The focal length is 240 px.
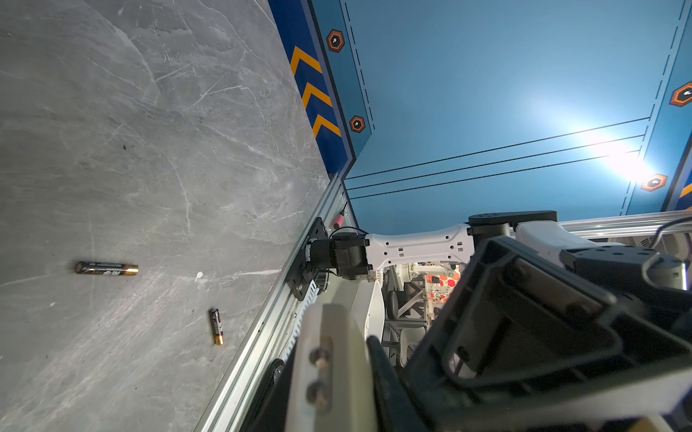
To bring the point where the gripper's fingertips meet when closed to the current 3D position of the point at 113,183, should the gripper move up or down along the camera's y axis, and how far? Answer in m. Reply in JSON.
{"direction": "up", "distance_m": 0.077}

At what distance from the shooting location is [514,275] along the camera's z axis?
10.3 centimetres

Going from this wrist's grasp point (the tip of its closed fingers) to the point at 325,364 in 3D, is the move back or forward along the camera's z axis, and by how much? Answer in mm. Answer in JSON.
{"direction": "back", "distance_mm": 31}

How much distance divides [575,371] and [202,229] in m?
0.35

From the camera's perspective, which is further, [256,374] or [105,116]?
[256,374]

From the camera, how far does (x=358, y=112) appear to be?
681mm

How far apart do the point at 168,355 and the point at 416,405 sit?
30.4 centimetres

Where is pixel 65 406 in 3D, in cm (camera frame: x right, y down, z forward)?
(-21.6, 14.6, 19.2)

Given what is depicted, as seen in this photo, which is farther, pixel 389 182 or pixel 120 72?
pixel 389 182

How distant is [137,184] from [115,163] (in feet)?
0.09

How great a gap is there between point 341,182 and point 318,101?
0.24 meters

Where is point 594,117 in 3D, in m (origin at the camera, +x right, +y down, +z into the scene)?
(0.592, -0.203, 0.555)

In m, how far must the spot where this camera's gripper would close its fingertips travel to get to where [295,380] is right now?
0.04

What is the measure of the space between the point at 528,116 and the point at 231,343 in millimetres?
766

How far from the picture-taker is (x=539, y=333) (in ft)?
0.30

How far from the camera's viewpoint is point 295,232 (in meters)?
0.53

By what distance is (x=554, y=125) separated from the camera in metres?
0.58

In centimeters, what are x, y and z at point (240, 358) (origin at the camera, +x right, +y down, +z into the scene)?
(-14.2, 20.3, 35.9)

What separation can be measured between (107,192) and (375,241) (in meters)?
0.39

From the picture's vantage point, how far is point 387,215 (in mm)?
841

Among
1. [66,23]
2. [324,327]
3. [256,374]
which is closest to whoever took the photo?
[324,327]

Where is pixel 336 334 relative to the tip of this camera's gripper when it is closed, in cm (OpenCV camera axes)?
(0.1, -1.8, -2.5)

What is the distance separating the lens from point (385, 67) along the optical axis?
60.6 cm

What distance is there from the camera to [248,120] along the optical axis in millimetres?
429

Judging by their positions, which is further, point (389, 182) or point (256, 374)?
point (389, 182)

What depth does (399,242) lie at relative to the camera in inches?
18.30

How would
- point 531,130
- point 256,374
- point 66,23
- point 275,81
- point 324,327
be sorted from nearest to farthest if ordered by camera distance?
point 324,327, point 66,23, point 256,374, point 275,81, point 531,130
